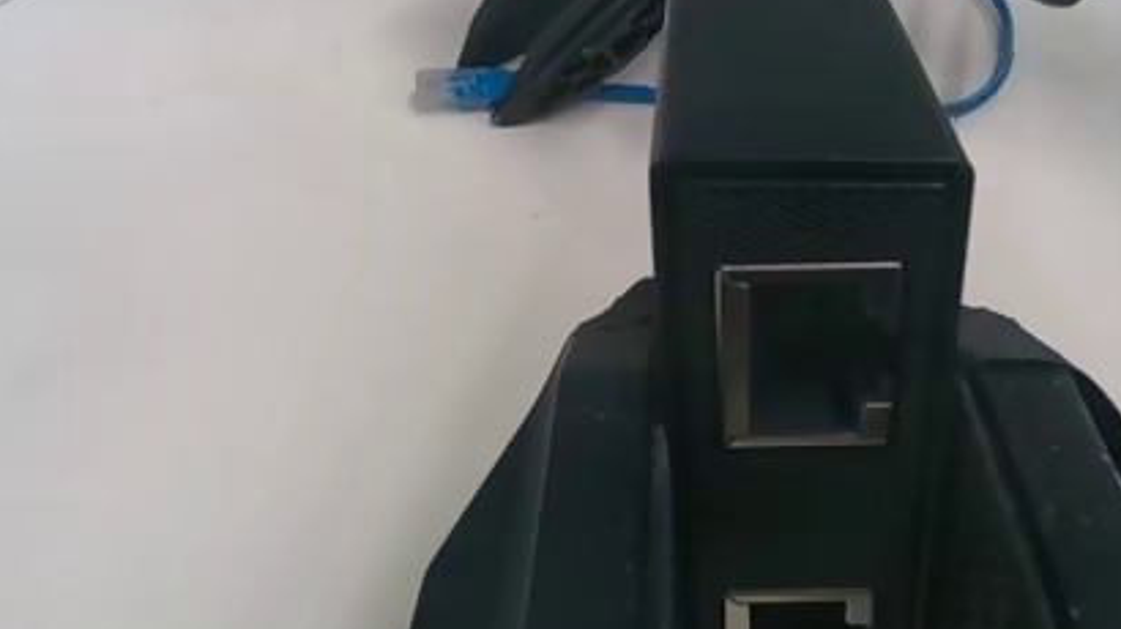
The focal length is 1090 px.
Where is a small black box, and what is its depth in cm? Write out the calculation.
Location: (802, 365)
Endpoints: (657, 359), (952, 359)
Span in pixels = 952 - 657 = 295 px
True span ≈ 2.0 cm
Depth = focal length * true span / span in pixels = 1090 * 2.0 / 295 = 7.4 cm
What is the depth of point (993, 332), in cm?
8.1
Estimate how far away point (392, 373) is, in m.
0.251
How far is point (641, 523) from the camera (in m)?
0.064
